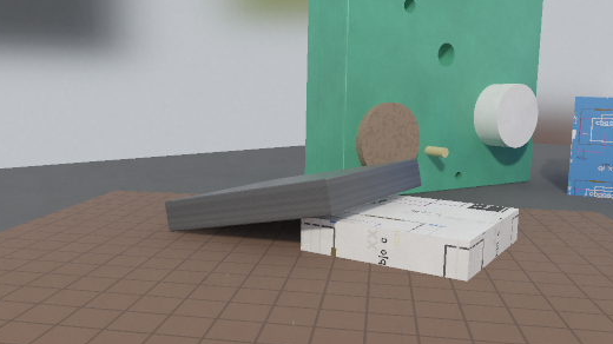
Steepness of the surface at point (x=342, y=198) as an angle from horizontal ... 78°
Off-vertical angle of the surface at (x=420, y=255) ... 0°
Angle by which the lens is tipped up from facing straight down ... 82°
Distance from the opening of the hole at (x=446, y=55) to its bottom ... 1.2 cm
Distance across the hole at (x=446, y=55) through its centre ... 1.8 cm
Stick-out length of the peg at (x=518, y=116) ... 2.2 cm
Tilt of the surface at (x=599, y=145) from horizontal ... 90°
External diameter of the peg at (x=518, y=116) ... 4.9 cm
